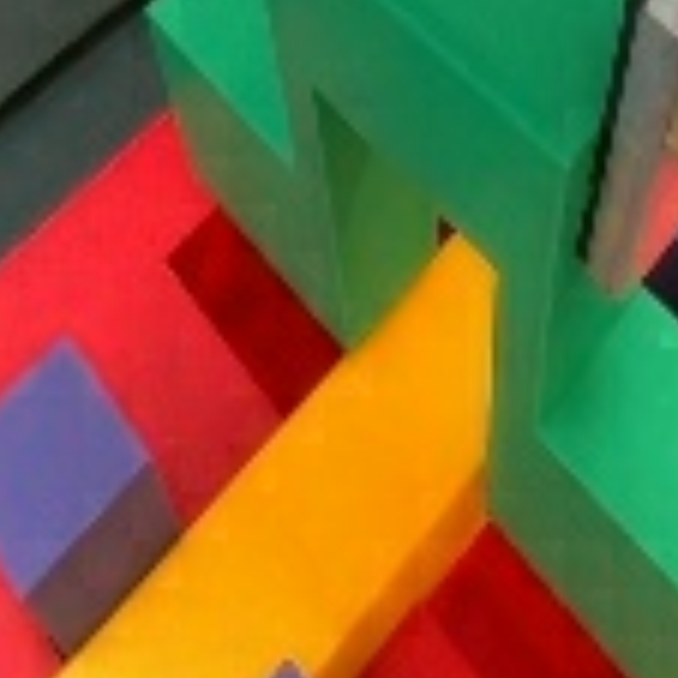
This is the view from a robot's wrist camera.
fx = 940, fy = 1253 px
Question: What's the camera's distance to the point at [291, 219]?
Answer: Approximately 213 mm.

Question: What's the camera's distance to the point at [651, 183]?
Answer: Approximately 117 mm.

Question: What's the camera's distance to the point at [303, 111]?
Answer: Approximately 174 mm.

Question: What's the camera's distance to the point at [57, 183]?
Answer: Approximately 350 mm.

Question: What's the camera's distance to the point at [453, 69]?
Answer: Approximately 127 mm.

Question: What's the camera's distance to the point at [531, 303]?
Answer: Approximately 143 mm.

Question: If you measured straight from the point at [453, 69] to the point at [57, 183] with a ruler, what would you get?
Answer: Approximately 253 mm.

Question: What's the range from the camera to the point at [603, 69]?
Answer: Approximately 124 mm.

